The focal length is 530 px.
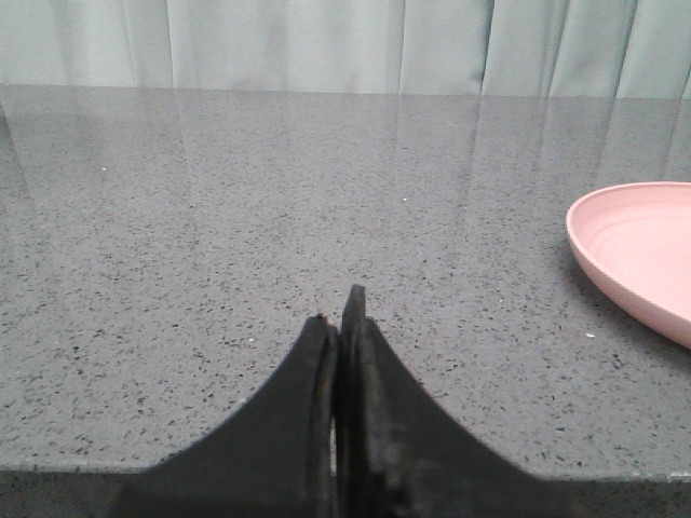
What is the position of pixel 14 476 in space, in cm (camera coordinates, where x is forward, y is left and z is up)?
(18.2, 11.4, -8.3)

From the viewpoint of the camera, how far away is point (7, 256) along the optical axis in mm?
313

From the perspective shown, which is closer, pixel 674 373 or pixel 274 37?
pixel 674 373

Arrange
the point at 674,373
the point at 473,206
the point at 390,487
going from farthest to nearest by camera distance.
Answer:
the point at 473,206, the point at 674,373, the point at 390,487

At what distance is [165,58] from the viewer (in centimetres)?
74.0

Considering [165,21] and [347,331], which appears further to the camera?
[165,21]

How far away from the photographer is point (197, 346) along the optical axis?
240 millimetres

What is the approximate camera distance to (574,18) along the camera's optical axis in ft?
2.33

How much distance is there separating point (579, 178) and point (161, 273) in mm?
341

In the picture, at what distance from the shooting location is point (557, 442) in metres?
0.19

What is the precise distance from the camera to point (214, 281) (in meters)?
0.29

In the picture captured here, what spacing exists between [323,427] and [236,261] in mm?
236

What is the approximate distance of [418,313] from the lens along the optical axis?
26.6cm

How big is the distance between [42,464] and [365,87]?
25.77 inches

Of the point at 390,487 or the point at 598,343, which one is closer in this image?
the point at 390,487

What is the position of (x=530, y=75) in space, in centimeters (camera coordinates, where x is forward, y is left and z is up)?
(74.3, -25.7, 22.3)

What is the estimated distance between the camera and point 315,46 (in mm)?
733

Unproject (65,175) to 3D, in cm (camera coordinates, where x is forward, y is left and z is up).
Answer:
(43.7, 23.0, 4.9)

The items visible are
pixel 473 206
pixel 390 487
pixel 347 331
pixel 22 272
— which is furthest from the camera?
pixel 473 206

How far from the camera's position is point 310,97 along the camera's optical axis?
2.383 ft

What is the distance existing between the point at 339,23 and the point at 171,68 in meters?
0.24

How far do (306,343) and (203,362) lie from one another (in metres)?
0.14

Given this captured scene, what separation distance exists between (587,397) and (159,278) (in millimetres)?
219
